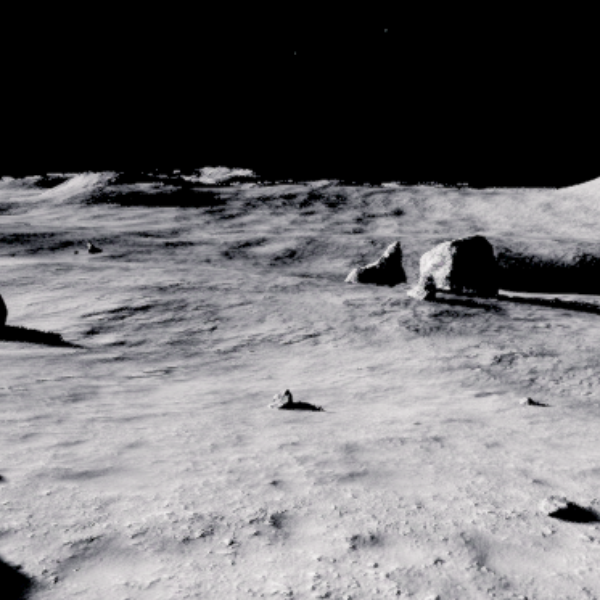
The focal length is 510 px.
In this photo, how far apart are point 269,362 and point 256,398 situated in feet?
20.2

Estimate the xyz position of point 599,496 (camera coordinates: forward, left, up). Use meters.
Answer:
(8.01, -4.15, -2.79)

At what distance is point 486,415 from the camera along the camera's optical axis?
45.6 ft

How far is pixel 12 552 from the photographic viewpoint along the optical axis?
478cm

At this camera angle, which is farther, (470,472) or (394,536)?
(470,472)

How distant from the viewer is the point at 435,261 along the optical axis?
54367mm

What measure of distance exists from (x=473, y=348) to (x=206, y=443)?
19.1 meters

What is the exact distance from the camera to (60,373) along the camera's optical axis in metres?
17.4

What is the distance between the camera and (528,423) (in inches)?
513

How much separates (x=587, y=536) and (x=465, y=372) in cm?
1460

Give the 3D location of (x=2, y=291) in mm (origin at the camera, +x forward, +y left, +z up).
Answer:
(38946, 24265, 523)

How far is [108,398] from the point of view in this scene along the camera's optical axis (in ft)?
46.9

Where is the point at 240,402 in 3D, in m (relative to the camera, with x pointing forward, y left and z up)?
(14.56, 1.76, -2.96)

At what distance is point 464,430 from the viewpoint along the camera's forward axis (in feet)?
40.0

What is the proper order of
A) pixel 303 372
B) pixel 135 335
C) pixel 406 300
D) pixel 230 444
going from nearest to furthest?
pixel 230 444
pixel 303 372
pixel 135 335
pixel 406 300

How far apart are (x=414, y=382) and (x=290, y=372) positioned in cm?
449

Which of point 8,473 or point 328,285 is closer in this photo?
point 8,473

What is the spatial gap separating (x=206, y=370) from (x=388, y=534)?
14.2 meters

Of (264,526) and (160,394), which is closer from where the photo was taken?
(264,526)

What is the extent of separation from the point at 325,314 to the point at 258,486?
2706 cm

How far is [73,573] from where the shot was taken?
4549 mm

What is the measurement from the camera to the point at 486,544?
6.02m

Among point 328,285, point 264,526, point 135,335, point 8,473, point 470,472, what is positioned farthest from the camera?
point 328,285
